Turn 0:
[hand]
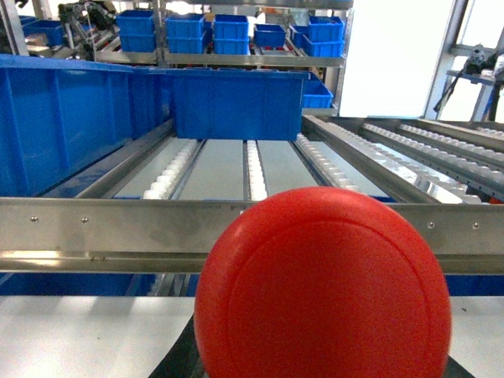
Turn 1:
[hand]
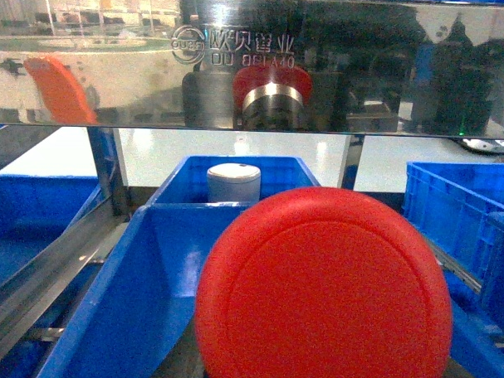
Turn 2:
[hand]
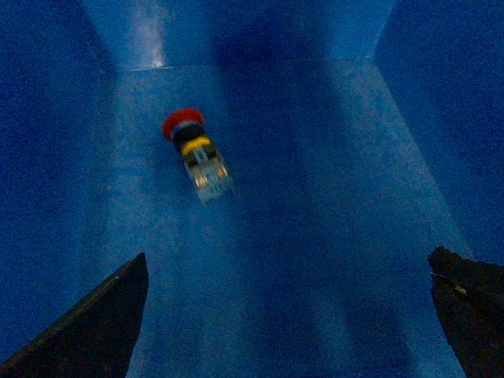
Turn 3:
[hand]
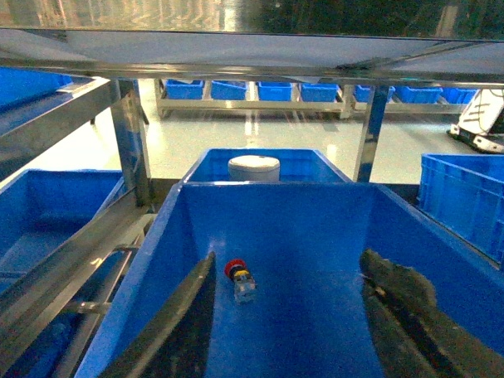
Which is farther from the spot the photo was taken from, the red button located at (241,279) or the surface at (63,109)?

the surface at (63,109)

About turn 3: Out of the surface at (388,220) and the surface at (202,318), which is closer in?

the surface at (202,318)

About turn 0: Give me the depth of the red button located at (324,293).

6.4 centimetres

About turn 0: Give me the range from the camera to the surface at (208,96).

84.4 centimetres

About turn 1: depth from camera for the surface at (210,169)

87.7 centimetres

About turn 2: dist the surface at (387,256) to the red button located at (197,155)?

18.0 centimetres

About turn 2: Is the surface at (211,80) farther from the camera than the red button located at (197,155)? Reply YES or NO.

YES

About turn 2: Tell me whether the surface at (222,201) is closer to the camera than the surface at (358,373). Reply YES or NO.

NO

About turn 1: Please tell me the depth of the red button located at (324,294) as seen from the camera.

6.1 centimetres

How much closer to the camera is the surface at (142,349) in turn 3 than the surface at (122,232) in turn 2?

20.9 centimetres

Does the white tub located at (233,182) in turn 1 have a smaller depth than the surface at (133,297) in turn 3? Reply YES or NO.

NO

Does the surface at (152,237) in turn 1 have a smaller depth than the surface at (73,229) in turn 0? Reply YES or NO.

NO

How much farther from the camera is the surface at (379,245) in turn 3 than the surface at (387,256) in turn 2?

26.9 centimetres

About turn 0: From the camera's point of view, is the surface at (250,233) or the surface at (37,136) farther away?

the surface at (37,136)

